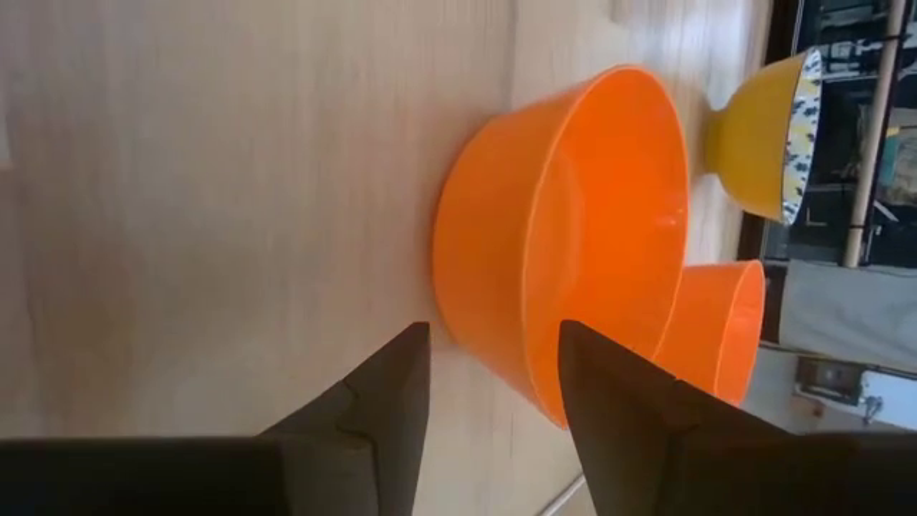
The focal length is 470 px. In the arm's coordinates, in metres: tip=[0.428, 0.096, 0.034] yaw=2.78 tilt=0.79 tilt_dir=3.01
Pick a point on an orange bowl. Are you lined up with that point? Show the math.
Orange bowl: pixel (562, 230)
Where the gripper would land, going straight down: (385, 301)
Error right in the image: about 0.097 m
Error up in the image: about 0.013 m
Image right, in the arm's axes = (cos(yaw), sin(yaw)) = (cos(2.78), sin(2.78)) = (-0.935, 0.354)
Image up, in the arm's axes = (-sin(yaw), cos(yaw)) = (-0.354, -0.935)
Move = error right * image right + error up * image up = 0.097 * (-0.935, 0.354) + 0.013 * (-0.354, -0.935) = (-0.095, 0.022) m
Target = tip + move = (0.428, 0.096) + (-0.095, 0.022) = (0.333, 0.118) m
Distance to move = sqrt((-0.095)^2 + 0.022^2) = 0.098 m
Lined up (within 0.02 m)? 0.098 >= 0.02, so no
